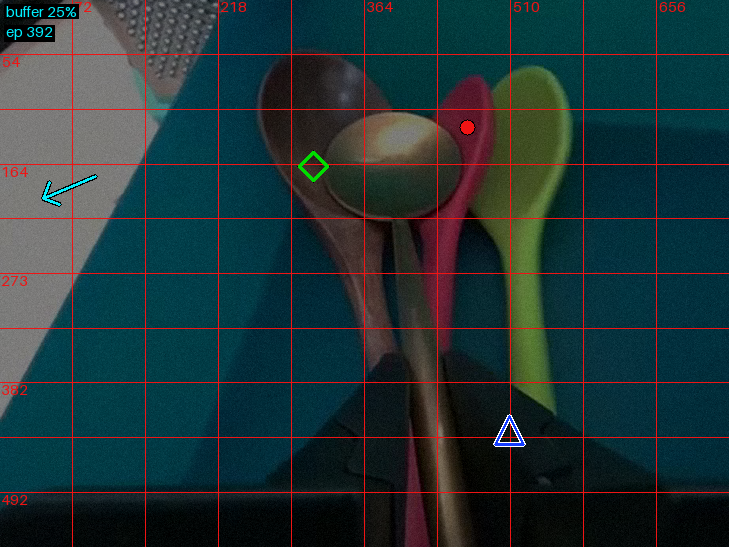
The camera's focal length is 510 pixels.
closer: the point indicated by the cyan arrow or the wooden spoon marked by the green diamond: The wooden spoon marked by the green diamond.
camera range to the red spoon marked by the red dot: 16.4 cm.
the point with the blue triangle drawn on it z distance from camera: 6.9 cm.
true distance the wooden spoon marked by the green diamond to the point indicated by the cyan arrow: 16.7 cm.
